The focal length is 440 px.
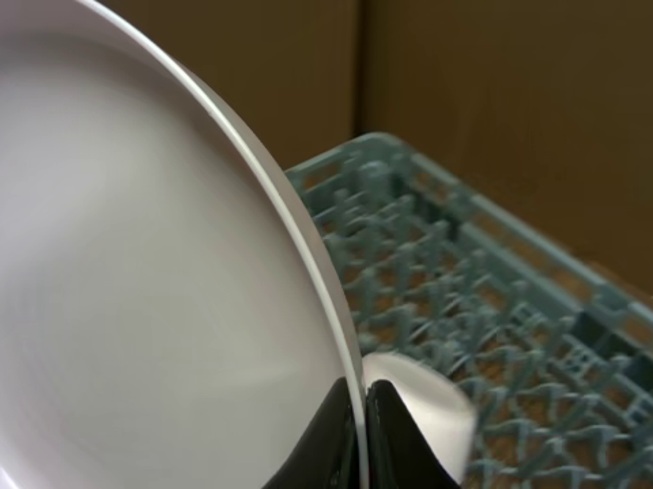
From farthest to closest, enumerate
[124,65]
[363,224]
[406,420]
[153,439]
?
[363,224]
[153,439]
[124,65]
[406,420]

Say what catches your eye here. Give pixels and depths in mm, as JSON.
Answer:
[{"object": "dish rack", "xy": [543, 326], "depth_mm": 453}]

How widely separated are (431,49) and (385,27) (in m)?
0.080

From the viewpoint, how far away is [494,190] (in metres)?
0.622

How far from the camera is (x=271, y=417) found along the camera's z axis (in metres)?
0.108

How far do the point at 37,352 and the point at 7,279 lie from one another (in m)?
0.023

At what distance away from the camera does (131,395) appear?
12.6 cm

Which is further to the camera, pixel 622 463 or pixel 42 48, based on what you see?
pixel 622 463

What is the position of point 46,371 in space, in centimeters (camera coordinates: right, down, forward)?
(-8.2, 3.7, 13.6)

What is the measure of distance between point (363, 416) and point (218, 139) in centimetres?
6.5

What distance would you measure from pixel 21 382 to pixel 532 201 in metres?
0.591

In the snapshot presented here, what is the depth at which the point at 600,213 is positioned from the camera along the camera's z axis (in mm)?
521

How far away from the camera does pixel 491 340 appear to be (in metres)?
0.456

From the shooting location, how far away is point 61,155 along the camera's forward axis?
0.117m

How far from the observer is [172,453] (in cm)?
12.4

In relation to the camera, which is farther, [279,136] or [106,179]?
[279,136]

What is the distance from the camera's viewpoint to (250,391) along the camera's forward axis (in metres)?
0.108

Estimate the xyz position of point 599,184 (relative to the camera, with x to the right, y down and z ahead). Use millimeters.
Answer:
(327, -73, 501)
